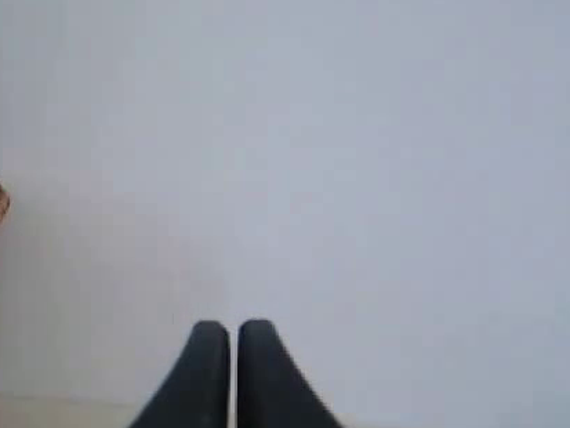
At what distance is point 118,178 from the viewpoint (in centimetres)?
64.4

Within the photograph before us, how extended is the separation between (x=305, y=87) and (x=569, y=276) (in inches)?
13.08

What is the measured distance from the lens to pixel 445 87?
63.6cm

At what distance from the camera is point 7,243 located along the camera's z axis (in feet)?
2.16

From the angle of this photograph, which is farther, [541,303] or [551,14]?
[541,303]

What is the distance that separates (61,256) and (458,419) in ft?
1.50

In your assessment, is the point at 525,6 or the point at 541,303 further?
the point at 541,303

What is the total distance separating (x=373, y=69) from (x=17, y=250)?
1.267ft

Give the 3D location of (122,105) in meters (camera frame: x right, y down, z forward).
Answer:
(-0.151, -0.101, 0.620)

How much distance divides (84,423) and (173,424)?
662 millimetres

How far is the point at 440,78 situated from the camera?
2.073 feet

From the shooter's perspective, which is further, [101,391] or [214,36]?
[101,391]

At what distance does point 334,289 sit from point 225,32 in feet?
0.91

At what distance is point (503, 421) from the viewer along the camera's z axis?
0.77 metres

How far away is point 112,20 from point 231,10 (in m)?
0.11

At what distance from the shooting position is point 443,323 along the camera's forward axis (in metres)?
0.72

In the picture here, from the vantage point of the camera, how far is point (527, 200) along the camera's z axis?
0.68 meters

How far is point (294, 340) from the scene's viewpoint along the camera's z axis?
71.8cm

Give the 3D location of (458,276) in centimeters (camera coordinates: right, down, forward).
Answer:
(17.5, 6.3, 70.5)

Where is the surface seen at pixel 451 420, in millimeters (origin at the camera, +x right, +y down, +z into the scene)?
(179, 222, 763)

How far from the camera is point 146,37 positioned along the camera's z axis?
600 millimetres
